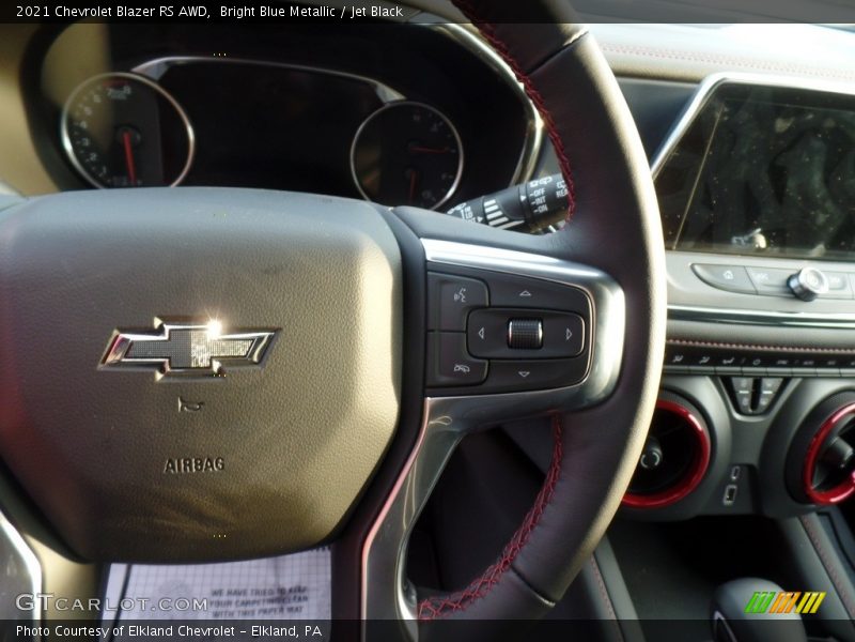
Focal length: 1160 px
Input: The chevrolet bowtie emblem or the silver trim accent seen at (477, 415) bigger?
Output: The silver trim accent.
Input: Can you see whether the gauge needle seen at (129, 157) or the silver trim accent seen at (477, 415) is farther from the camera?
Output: The gauge needle.
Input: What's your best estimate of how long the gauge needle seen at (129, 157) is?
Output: Roughly 40 mm.
